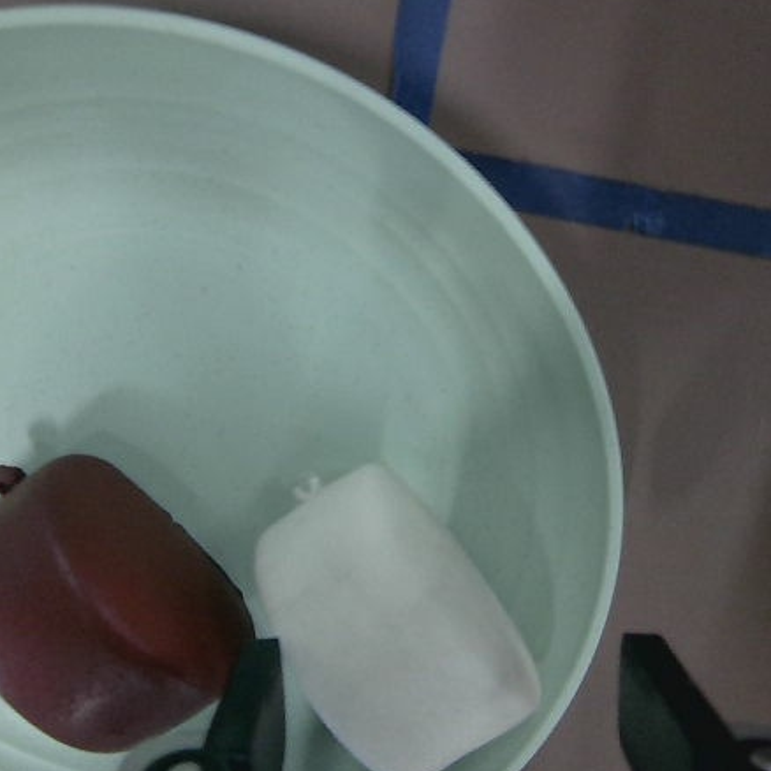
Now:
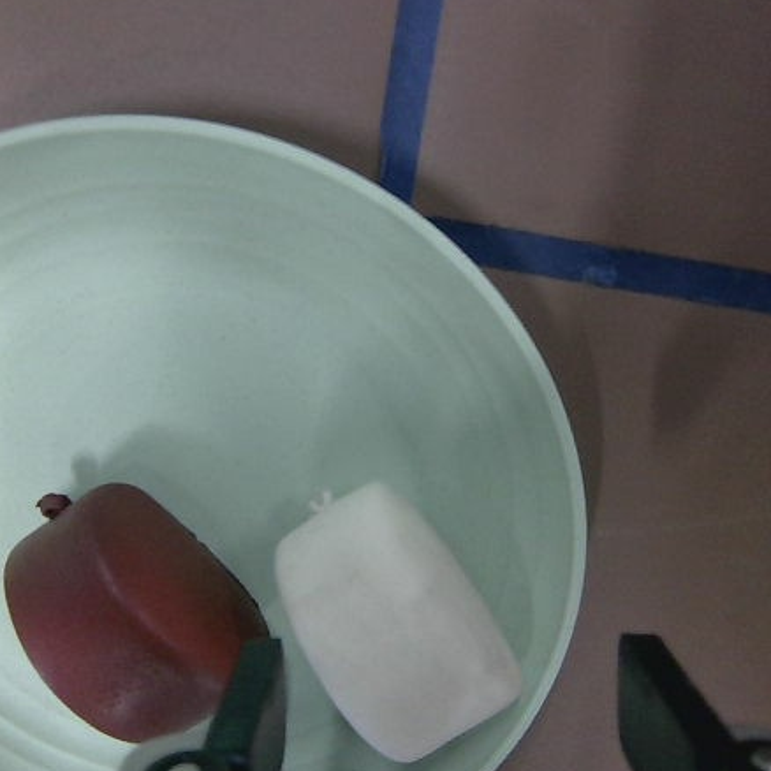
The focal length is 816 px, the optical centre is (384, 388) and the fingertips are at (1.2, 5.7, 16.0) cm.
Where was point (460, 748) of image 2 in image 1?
[467, 766]
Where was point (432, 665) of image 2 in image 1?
[435, 678]
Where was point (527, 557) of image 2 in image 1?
[550, 548]
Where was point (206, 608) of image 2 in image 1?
[181, 602]
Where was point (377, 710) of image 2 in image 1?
[372, 727]
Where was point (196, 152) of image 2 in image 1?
[170, 55]
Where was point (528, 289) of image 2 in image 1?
[564, 237]
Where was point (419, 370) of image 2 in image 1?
[433, 331]
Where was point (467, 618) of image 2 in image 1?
[479, 621]
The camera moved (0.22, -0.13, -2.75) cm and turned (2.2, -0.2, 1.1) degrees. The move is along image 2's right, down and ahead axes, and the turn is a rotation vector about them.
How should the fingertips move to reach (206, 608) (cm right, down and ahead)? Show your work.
Match in image 1: (181, 602)
Lens distortion: small
Corrected for the turn = (181, 602) rotated by (-2.2, 0.2, -1.1) degrees = (186, 640)
Parallax in y = 640 − 608 = 32 px
Pixels from centre = 640 − 388 = 252 px
Depth = (focal length × move down − pixels from centre × move ahead) ÷ parallax = (816 × (-0.13) − 252 × (-2.75)) ÷ 32 = (-106.08 − (-693)) ÷ 32 = 586.92 ÷ 32 = 18.3 cm
Right of the camera = (x − centre x) × depth ÷ focal length = (206 − 384) × 18.3 ÷ 816 = -4.0 cm
Down from the camera = (y − centre y) × depth ÷ focal length = (608 − 388) × 18.3 ÷ 816 = 4.9 cm
Offset = (right, down, depth) − fingertips = (-4.0, 4.9, 18.3) − (1.2, 5.7, 16.0) = (-5.2, -0.8, 2.3) cm
If I closed now, would that point be between the fingertips? no
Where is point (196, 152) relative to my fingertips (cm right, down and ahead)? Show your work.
Match in image 1: (170, 55)
Lens distortion: small
Corrected for the turn = (170, 55) rotated by (-2.2, 0.2, -1.1) degrees = (170, 95)
Parallax in y = 95 − 152 = -57 px
Pixels from centre = 95 − 388 = -293 px
Depth = (focal length × move down − pixels from centre × move ahead) ÷ parallax = (816 × (-0.13) − (-293) × (-2.75)) ÷ (-57) = (-106.08 − 805.75) ÷ (-57) = -911.83 ÷ (-57) = 16.0 cm
Right of the camera = (x − centre x) × depth ÷ focal length = (196 − 384) × 16.0 ÷ 816 = -3.7 cm
Down from the camera = (y − centre y) × depth ÷ focal length = (152 − 388) × 16.0 ÷ 816 = -4.6 cm
Offset = (right, down, depth) − fingertips = (-3.7, -4.6, 16.0) − (1.2, 5.7, 16.0) = (-4.9, -10.3, 0.0) cm
If I closed now, would that point be between the fingertips? no
